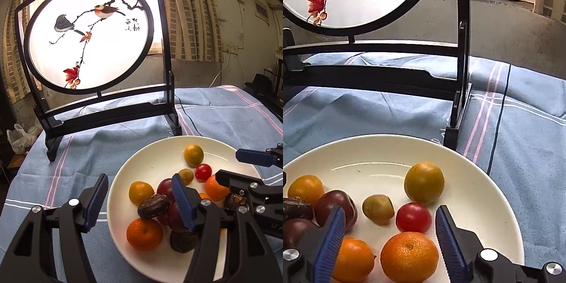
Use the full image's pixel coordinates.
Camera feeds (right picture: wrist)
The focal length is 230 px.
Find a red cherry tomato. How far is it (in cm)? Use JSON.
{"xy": [414, 217], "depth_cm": 17.9}
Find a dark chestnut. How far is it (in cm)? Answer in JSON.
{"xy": [289, 209], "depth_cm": 16.7}
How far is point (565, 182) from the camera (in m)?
0.214
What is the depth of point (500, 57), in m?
0.828
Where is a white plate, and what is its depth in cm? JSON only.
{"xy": [482, 182], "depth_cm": 19.6}
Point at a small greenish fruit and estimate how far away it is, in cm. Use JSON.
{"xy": [377, 209], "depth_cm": 19.5}
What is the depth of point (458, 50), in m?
0.258
